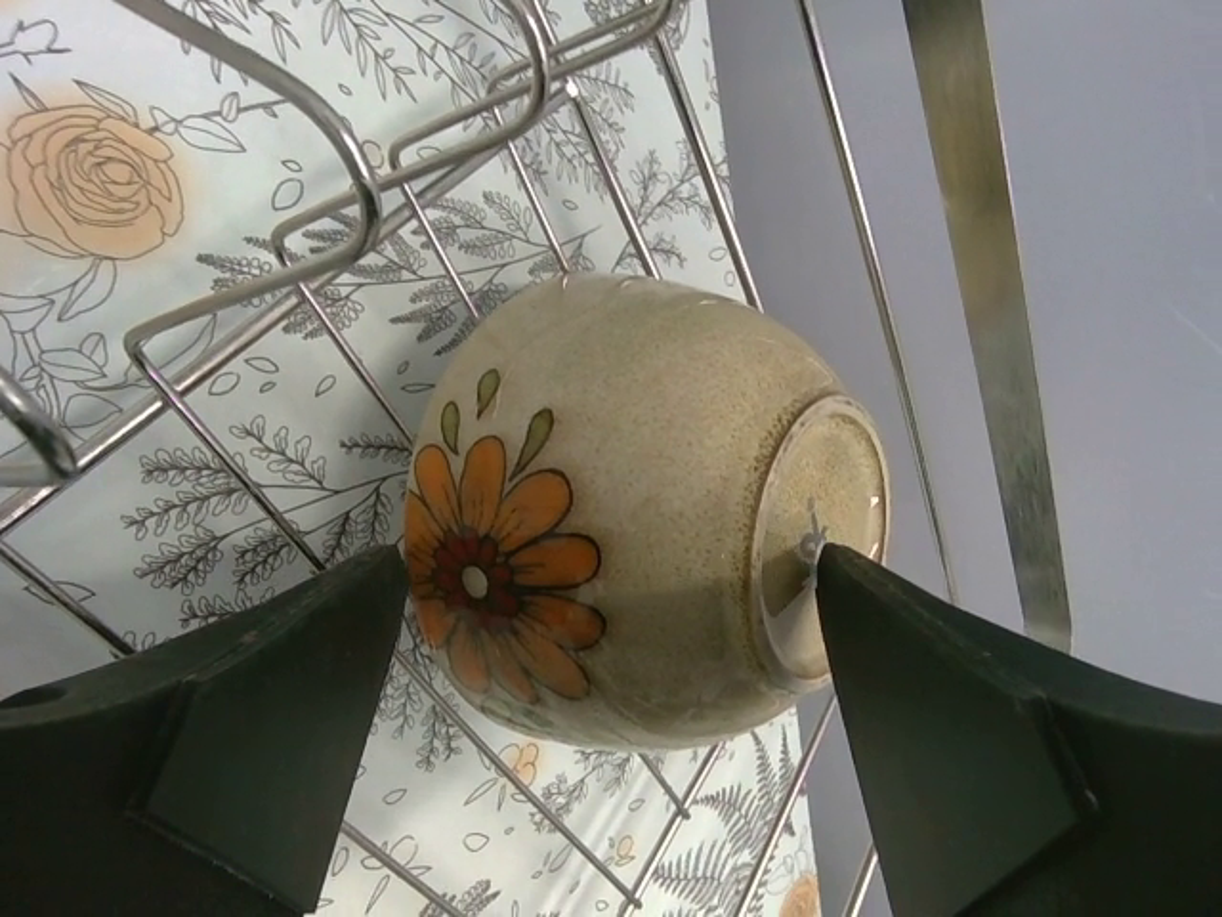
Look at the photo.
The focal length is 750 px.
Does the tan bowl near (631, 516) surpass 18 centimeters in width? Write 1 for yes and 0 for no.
0
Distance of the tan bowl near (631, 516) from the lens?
4.7 inches
